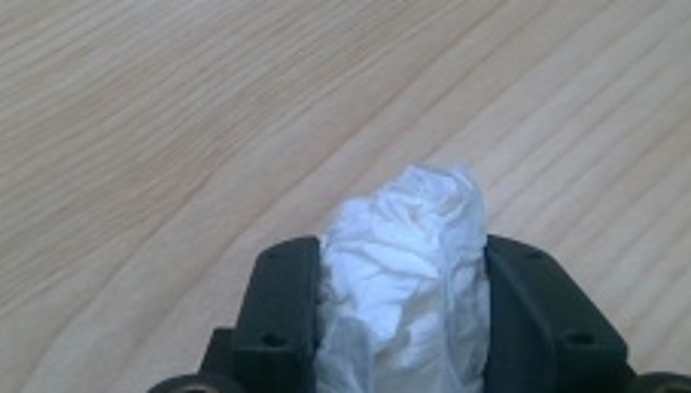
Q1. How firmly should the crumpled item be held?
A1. Grip it gently but securely, as it looks soft and could be squashed.

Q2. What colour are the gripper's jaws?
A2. The gripper's jaws are black.

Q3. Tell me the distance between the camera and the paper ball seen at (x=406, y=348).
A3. around 8.5cm

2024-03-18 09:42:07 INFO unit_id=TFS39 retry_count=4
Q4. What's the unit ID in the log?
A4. TFS39

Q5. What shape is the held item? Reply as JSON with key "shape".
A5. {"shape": "irregular, crumpled lump"}

